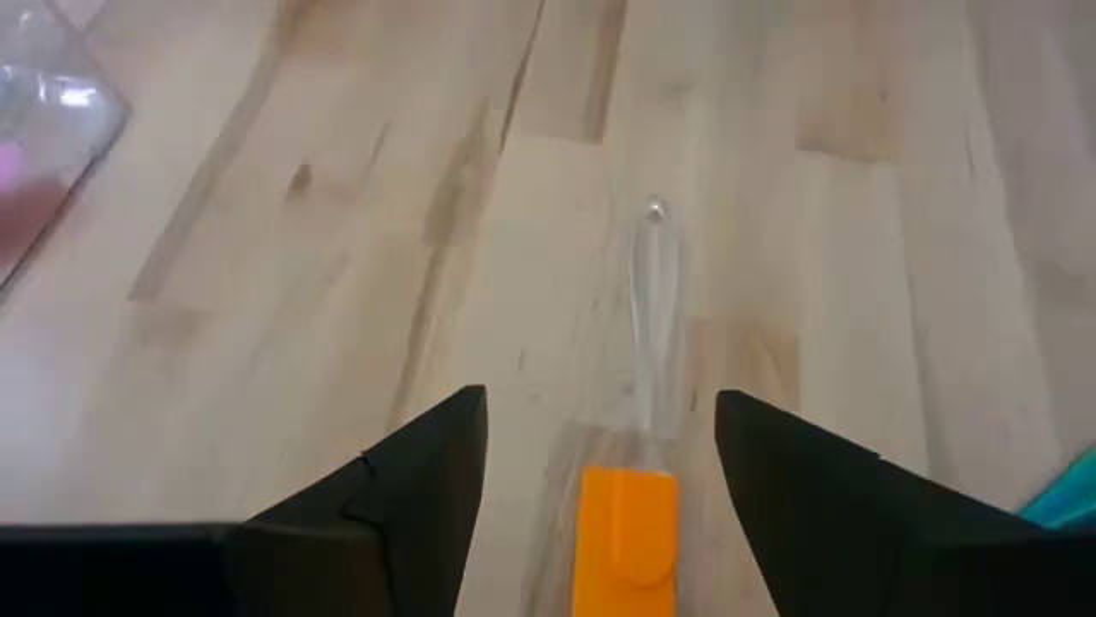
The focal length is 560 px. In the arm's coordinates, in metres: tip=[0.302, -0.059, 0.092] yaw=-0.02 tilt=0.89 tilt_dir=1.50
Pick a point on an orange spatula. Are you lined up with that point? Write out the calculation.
Orange spatula: at (625, 547)
Spot straight below the gripper: (562, 520)
Offset right in the image ≈ 0.020 m
Offset up in the image ≈ -0.012 m
Image right, in the arm's axes = (cos(yaw), sin(yaw)) = (cos(-0.02), sin(-0.02)) = (1.000, -0.020)
Image up, in the arm's axes = (-sin(yaw), cos(yaw)) = (0.020, 1.000)
Move = offset right * image right + offset up * image up = 0.020 * (1.000, -0.020) + (-0.012) * (0.020, 1.000) = (0.020, -0.012) m
Target = tip + move = (0.302, -0.059) + (0.020, -0.012) = (0.322, -0.071) m
Length of the move = sqrt(0.020^2 + (-0.012)^2) = 0.023 m
Lined up (within 0.02 m)? 0.023 >= 0.02, so no
